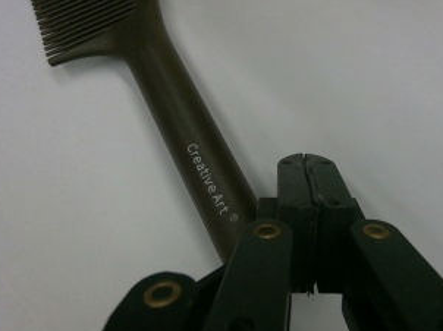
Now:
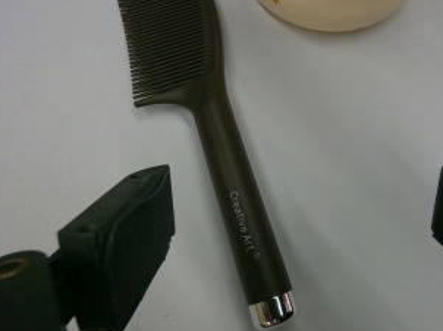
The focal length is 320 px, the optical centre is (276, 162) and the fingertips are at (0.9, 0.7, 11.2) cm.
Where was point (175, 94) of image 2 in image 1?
[99, 43]
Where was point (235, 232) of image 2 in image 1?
[201, 193]
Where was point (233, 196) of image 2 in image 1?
[192, 151]
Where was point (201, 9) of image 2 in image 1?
out of view
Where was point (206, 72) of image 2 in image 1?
[136, 10]
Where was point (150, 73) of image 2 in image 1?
[62, 24]
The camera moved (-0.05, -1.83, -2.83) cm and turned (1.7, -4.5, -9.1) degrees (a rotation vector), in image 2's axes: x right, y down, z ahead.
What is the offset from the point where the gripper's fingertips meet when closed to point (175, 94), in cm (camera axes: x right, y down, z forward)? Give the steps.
Same point in image 1: (99, 43)
Lens distortion: small
With the camera's turn undone = (99, 43) rotated by (-1.7, 4.5, 9.1) degrees = (151, 35)
Parallax in y = 35 − 94 = -59 px
Pixels from centre = 35 − 162 = -127 px
Depth = (focal length × move down − pixels from centre × move ahead) / parallax = (320 × (-1.83) − (-127) × (-2.83)) / (-59) = (-585.6 − 359.41) / (-59) = -945.01 / (-59) = 16.0 cm
Right of the camera = (x − centre x) × depth / focal length = (175 − 276) × 16.0 / 320 = -5.0 cm
Down from the camera = (y − centre y) × depth / focal length = (94 − 162) × 16.0 / 320 = -3.4 cm
Offset = (right, down, depth) − fingertips = (-5.0, -3.4, 16.0) − (0.9, 0.7, 11.2) = (-5.9, -4.1, 4.8) cm
Would closing now pinch that exact spot? no
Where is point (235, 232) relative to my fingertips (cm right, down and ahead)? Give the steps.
Same point in image 1: (201, 193)
Lens distortion: small
With the camera's turn undone = (201, 193) rotated by (-1.7, 4.5, 9.1) degrees = (222, 192)
Parallax in y = 192 − 232 = -40 px
Pixels from centre = 192 − 162 = 30 px
Depth = (focal length × move down − pixels from centre × move ahead) / parallax = (320 × (-1.83) − 30 × (-2.83)) / (-40) = (-585.6 − (-84.9)) / (-40) = -500.7 / (-40) = 12.5 cm
Right of the camera = (x − centre x) × depth / focal length = (235 − 276) × 12.5 / 320 = -1.6 cm
Down from the camera = (y − centre y) × depth / focal length = (232 − 162) × 12.5 / 320 = 2.7 cm
Offset = (right, down, depth) − fingertips = (-1.6, 2.7, 12.5) − (0.9, 0.7, 11.2) = (-2.5, 2.0, 1.3) cm
Would closing now pinch that exact spot? no
